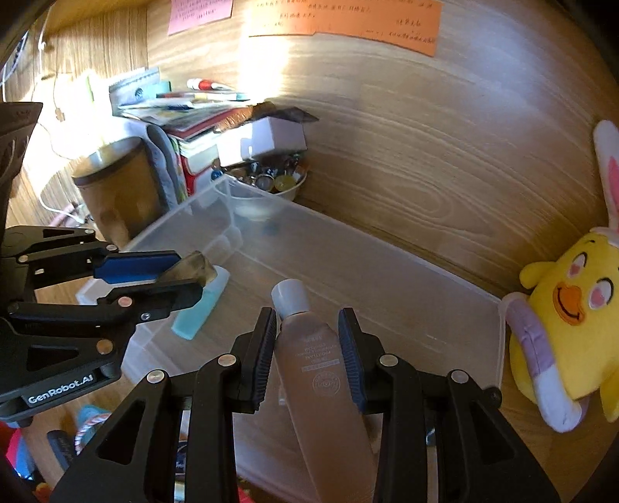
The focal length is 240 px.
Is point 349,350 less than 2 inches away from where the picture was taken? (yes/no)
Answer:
No
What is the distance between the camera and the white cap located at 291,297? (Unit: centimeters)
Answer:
12.3 centimeters
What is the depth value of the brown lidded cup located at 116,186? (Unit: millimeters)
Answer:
165 millimeters
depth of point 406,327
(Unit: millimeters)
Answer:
191 millimeters
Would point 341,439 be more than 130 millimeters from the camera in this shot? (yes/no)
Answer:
No
